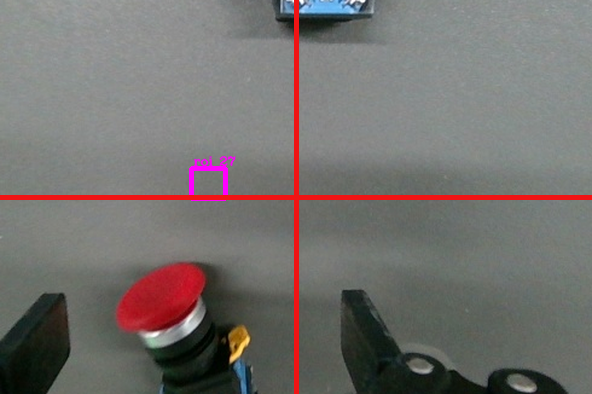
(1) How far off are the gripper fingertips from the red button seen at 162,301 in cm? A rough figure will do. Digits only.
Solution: 3
